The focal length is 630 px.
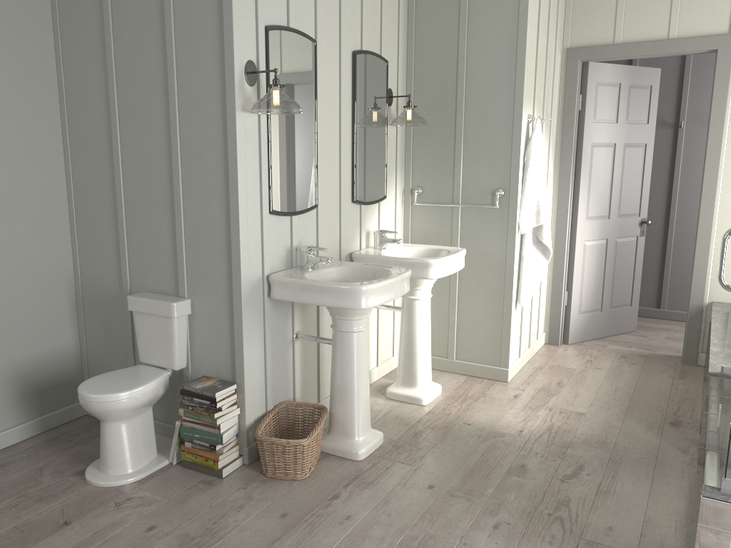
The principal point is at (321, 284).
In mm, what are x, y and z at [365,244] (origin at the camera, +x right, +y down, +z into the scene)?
(272, -241, 3852)

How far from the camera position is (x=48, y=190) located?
3.29 meters

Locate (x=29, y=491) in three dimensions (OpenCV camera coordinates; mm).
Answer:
(-1290, 920, 2788)

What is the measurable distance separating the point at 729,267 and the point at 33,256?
170 inches

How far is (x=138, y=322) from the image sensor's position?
3.10 metres

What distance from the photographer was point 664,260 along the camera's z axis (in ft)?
18.3

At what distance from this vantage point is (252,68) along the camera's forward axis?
277 centimetres

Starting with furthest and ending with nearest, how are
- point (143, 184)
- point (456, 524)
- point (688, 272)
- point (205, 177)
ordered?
1. point (688, 272)
2. point (143, 184)
3. point (205, 177)
4. point (456, 524)

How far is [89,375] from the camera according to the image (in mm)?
3566

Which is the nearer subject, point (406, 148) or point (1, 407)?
point (1, 407)

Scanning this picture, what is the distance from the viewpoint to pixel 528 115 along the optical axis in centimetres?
390

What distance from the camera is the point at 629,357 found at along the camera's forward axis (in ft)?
15.1

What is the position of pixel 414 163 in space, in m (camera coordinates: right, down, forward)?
(0.62, -0.80, 4.20)

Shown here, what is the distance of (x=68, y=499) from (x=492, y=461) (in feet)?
6.39

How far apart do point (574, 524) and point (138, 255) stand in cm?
233

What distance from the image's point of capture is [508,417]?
356 centimetres

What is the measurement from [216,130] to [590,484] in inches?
90.1

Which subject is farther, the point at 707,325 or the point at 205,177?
the point at 707,325

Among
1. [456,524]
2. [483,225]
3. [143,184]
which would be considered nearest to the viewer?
[456,524]

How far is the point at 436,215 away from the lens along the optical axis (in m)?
4.18

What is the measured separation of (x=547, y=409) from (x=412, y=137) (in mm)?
1911

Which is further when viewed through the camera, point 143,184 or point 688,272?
point 688,272

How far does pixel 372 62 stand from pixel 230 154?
1.35m
